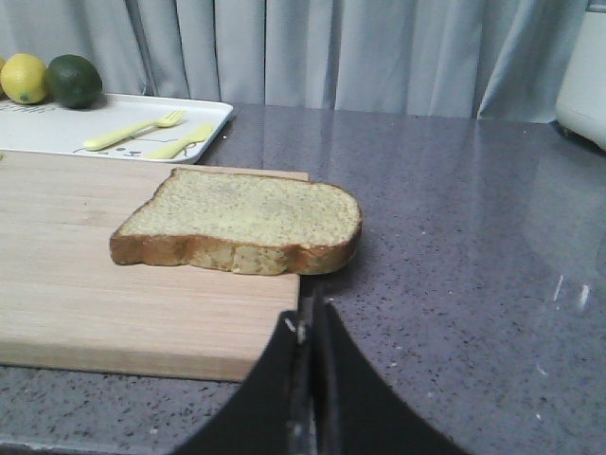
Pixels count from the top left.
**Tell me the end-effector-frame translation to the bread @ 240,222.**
left 0.040 metres, down 0.032 metres and forward 0.166 metres

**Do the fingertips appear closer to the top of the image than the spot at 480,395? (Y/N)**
Y

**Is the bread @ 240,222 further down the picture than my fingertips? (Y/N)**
N

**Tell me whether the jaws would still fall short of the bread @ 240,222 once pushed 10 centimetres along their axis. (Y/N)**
Y

